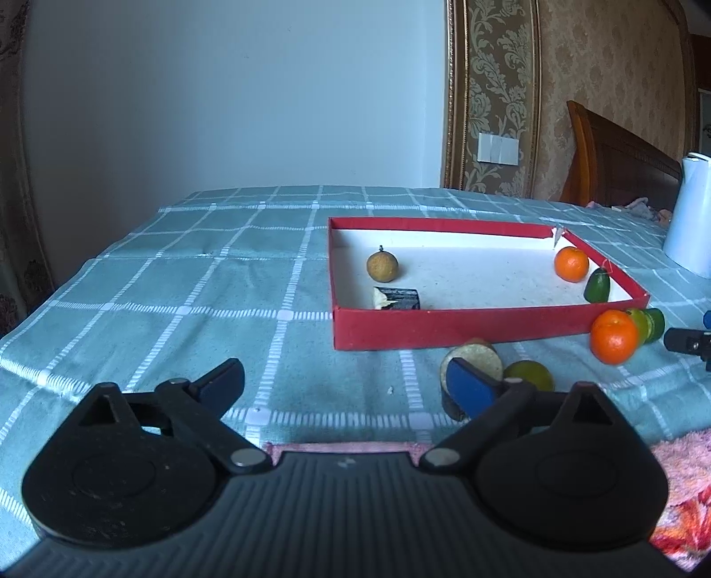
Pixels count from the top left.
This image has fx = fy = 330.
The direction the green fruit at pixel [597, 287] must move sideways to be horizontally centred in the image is left.
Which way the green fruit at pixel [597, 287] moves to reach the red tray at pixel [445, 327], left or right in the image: left.
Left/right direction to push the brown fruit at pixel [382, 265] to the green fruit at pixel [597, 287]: right.
